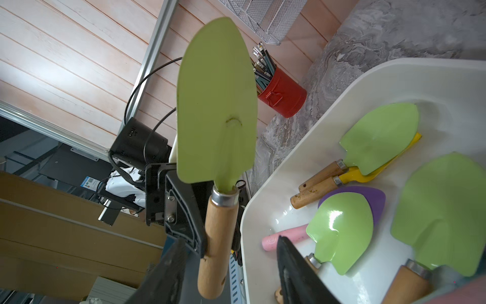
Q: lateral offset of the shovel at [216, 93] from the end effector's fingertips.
1.0 centimeters to the left
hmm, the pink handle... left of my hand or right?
right
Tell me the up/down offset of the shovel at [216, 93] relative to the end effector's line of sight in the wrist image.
7.2 centimeters up
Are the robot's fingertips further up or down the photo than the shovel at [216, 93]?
down
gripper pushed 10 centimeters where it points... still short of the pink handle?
yes
